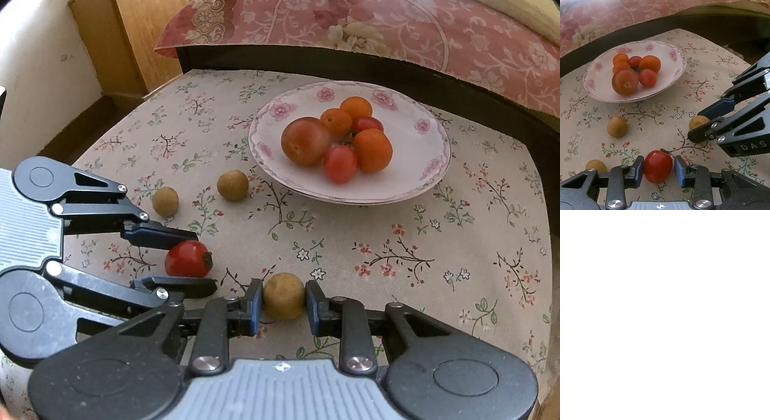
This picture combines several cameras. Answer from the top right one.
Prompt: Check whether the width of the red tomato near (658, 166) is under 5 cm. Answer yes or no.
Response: yes

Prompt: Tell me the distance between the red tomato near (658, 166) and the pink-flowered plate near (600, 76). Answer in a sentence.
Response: They're about 17.7 cm apart.

